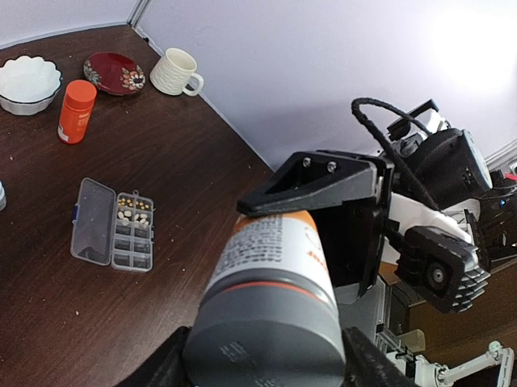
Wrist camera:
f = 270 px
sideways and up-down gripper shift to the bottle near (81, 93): left 287 millimetres and up 103 millimetres
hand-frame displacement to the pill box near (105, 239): left 250 millimetres, down 117 millimetres and forward 243 millimetres
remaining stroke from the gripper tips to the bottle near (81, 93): 303 millimetres
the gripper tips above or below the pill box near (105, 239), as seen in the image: below
